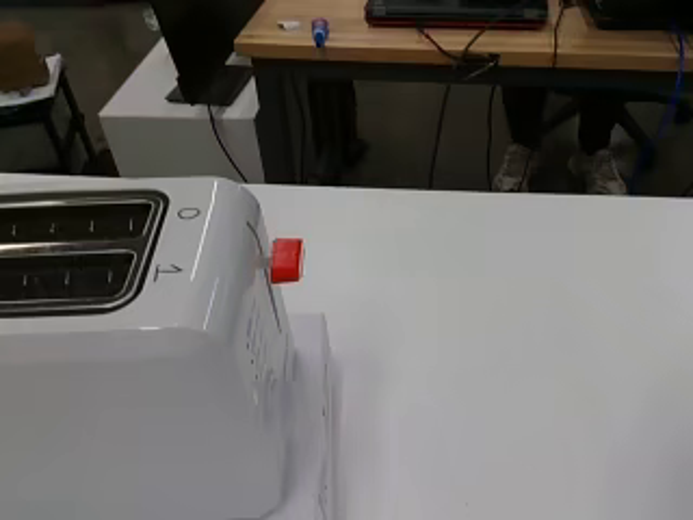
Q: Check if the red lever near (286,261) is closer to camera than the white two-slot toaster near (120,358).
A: no
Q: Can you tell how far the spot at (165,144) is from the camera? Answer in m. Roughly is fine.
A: The spot at (165,144) sits about 1.58 metres away.
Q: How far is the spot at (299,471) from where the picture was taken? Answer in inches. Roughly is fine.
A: It's 18 inches away.
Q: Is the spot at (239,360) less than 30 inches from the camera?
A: yes
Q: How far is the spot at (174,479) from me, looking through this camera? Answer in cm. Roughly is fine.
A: 41 centimetres, roughly.
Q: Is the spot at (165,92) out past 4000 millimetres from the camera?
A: no
